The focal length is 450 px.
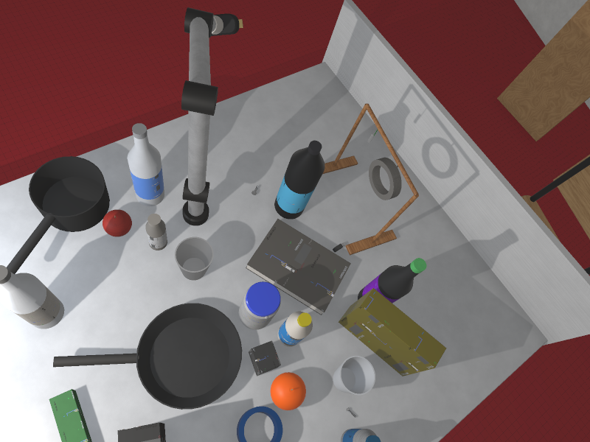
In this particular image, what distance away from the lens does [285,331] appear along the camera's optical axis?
41.85 inches

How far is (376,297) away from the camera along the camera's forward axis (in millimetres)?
1056

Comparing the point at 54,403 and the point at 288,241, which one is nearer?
the point at 54,403

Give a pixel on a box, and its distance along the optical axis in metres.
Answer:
(391,334), 1.037 metres

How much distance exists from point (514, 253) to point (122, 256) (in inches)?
41.91

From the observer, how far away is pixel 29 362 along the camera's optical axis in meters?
1.01

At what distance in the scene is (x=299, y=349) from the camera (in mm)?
1143

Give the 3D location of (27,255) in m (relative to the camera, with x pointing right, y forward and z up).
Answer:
(-0.596, 0.999, -0.076)

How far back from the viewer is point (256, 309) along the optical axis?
1.01m

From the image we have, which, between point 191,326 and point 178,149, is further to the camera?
point 178,149

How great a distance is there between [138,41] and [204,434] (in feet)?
7.38

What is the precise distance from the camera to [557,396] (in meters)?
2.17

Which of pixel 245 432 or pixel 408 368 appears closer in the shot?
pixel 245 432

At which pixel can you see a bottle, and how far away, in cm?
[395, 281], 103.9 cm

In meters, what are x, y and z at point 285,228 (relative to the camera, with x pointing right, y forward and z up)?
(-0.026, 1.243, -0.021)

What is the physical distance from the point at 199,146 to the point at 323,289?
20.01 inches

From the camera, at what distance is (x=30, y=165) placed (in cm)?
210.7

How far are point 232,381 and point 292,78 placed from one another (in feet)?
3.25

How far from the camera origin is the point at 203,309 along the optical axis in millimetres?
1102
